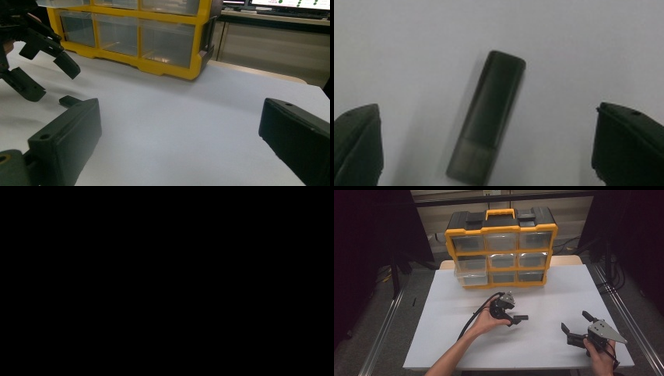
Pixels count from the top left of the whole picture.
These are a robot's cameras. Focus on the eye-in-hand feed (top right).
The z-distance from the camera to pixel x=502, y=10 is 17.2 cm.
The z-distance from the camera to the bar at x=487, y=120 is 13.1 cm.
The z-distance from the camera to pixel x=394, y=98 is 13.7 cm.
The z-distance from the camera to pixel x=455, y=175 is 12.1 cm.
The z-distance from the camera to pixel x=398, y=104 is 13.6 cm.
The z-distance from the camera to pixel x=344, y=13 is 15.3 cm.
